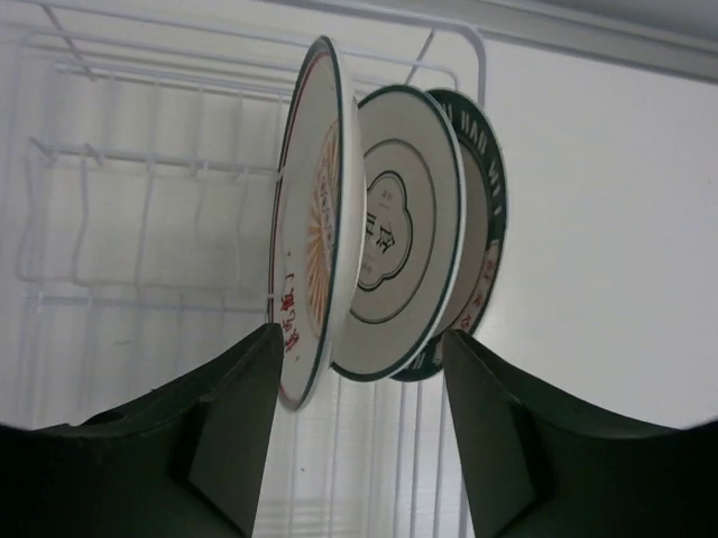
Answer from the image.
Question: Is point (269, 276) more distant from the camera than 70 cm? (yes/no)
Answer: No

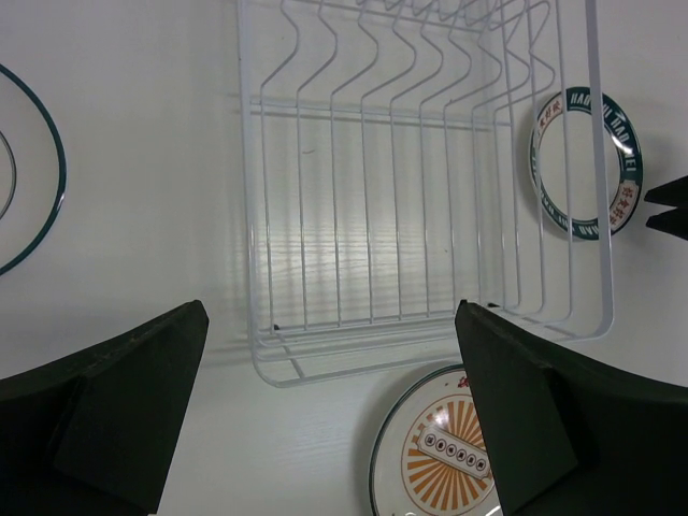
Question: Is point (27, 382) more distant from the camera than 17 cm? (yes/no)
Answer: No

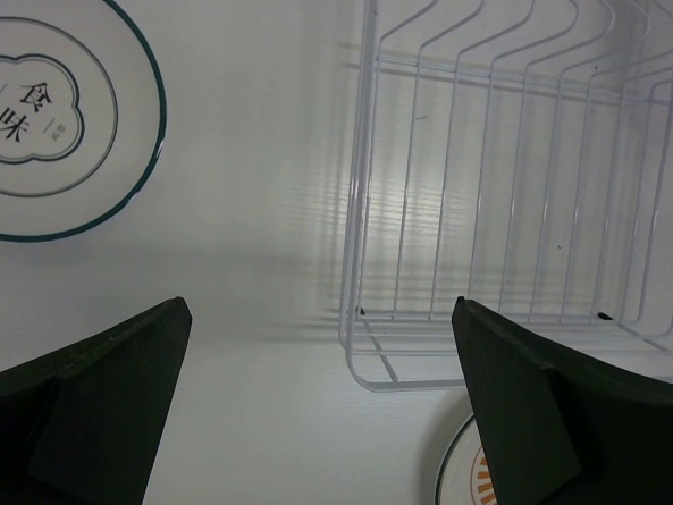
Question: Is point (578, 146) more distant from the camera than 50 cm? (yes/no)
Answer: No

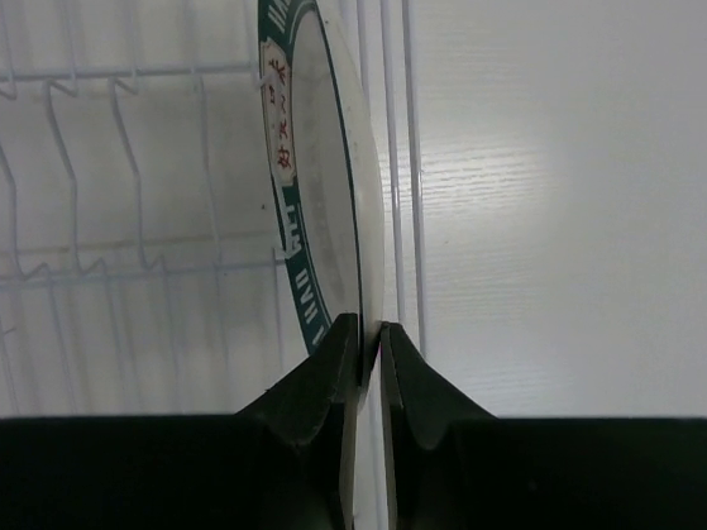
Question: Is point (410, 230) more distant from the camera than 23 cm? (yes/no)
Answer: Yes

